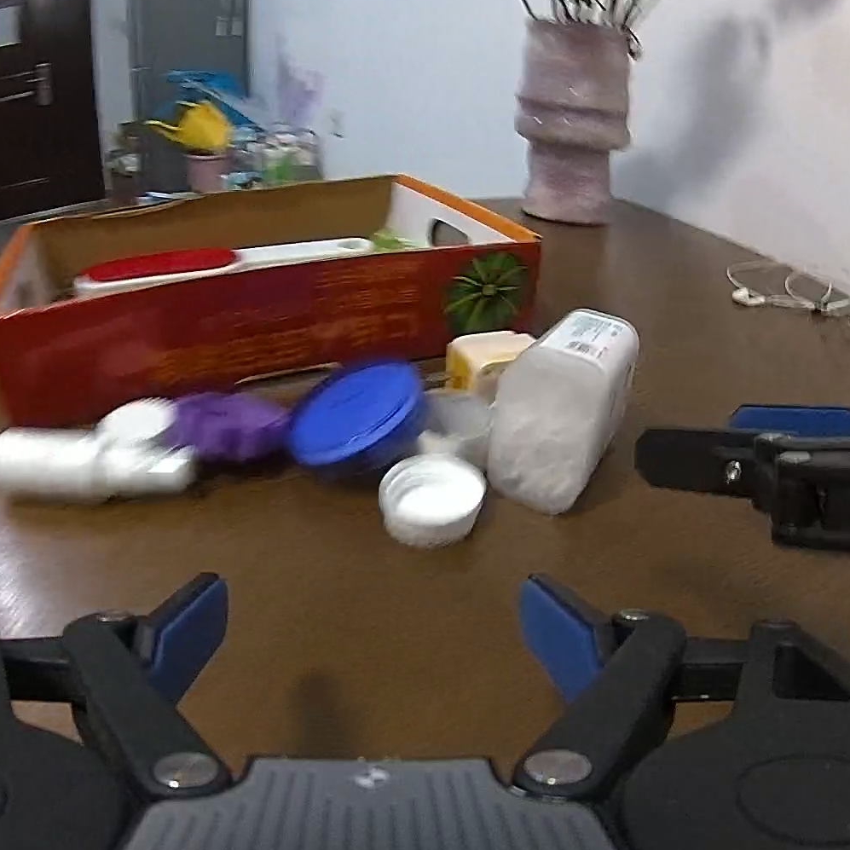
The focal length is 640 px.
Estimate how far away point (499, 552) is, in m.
0.248
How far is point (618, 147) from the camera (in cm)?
63.9
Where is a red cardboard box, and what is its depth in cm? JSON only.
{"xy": [259, 319], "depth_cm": 32.9}
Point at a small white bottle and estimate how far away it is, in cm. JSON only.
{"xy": [76, 464], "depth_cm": 25.4}
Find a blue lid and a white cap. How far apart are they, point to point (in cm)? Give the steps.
Blue lid: pixel (357, 421), depth: about 27.7 cm
White cap: pixel (434, 500), depth: about 25.2 cm
Difference across the image: about 4.4 cm
Depth difference = 27.7 - 25.2 = 2.5 cm
Total distance = sqrt(difference across the image^2 + depth difference^2) = sqrt(4.4^2 + 2.5^2) = 5.1 cm
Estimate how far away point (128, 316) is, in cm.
30.0
